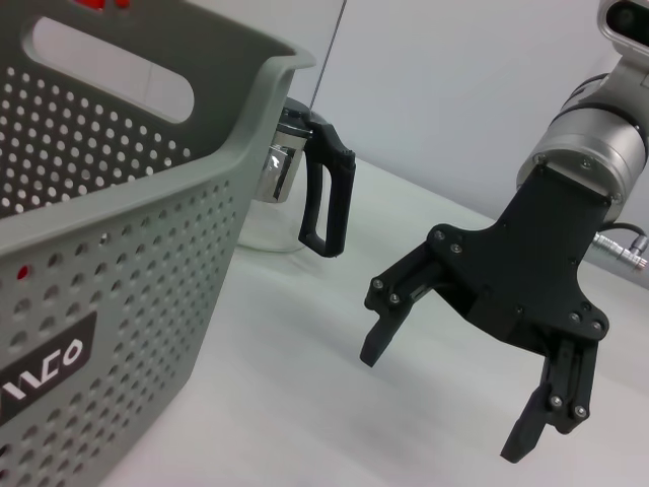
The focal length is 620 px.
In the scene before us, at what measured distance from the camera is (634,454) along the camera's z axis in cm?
44.8

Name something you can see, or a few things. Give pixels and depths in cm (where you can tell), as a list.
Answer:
- clear glass pitcher [295, 194]
- bin [102, 255]: 18.4 cm

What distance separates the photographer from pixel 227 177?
9.88 inches

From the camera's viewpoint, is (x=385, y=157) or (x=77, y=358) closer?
(x=77, y=358)

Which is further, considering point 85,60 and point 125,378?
point 85,60

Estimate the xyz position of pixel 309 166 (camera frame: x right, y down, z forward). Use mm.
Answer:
(-7, -67, 515)

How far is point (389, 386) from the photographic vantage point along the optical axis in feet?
1.382

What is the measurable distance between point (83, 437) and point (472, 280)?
0.202 m

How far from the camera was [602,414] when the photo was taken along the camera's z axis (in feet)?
1.591

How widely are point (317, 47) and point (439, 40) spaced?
168 mm

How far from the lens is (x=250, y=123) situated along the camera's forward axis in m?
0.237

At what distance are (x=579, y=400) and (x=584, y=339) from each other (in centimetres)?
3.1

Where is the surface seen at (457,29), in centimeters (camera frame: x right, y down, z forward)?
(18.6, -29.0, 82.8)

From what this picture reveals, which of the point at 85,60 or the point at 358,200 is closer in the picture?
the point at 85,60

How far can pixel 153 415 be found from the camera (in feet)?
0.990

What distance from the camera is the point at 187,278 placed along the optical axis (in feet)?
0.849

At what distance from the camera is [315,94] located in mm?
922

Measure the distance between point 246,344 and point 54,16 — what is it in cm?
22.5
